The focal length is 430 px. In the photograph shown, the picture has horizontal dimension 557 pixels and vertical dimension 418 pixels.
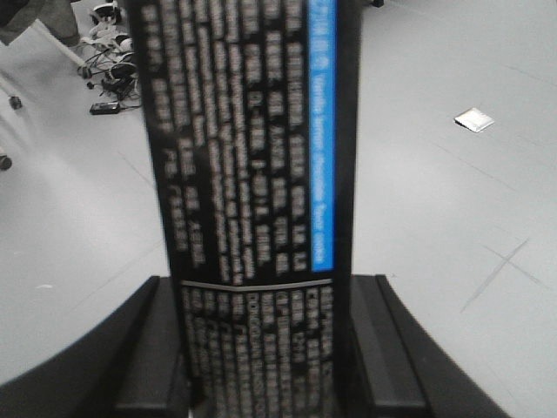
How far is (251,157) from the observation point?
7.2 cm

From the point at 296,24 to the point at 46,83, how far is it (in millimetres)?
2519

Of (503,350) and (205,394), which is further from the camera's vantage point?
(503,350)

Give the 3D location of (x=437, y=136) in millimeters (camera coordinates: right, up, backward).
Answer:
(680, 223, -1732)

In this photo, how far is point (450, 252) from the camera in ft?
4.485

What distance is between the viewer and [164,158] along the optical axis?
7.4 centimetres

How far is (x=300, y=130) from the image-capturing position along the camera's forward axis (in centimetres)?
7.1

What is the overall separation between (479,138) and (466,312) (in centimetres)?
77.4

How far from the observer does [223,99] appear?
0.069 metres

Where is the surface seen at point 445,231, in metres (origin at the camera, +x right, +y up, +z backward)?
(0.584, -0.130, -1.423)

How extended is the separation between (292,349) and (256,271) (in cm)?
2.1

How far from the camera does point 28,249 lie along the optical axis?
1530mm

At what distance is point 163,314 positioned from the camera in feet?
0.319

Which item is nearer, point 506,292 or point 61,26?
point 506,292

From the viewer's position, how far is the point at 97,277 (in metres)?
1.425

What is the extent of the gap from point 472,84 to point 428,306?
1139 millimetres

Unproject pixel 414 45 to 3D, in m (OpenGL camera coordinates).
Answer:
(0.738, 0.734, -2.171)

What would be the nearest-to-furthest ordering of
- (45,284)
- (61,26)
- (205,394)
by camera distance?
(205,394)
(45,284)
(61,26)

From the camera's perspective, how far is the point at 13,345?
1.289 m

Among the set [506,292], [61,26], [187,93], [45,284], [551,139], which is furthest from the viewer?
[61,26]

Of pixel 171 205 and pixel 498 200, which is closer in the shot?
pixel 171 205

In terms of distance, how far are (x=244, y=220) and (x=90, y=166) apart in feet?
6.130
